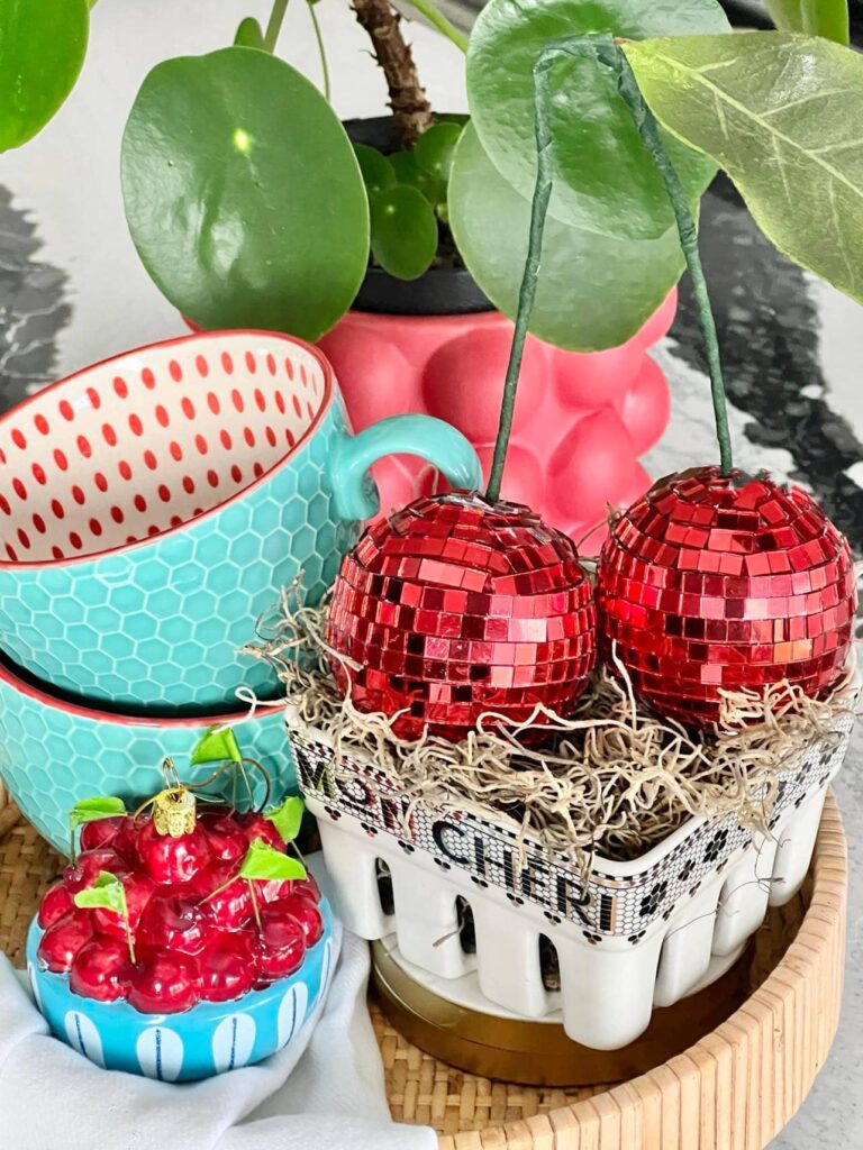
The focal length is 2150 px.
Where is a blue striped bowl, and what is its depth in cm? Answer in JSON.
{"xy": [188, 1031], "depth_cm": 56.7}
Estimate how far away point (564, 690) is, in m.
0.559
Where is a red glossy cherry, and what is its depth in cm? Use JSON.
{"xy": [463, 617], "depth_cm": 54.8}
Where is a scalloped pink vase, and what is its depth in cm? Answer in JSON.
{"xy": [552, 409], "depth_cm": 76.3}
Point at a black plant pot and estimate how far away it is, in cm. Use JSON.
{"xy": [434, 280], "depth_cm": 72.1}
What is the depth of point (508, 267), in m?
0.619
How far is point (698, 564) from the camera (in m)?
0.554
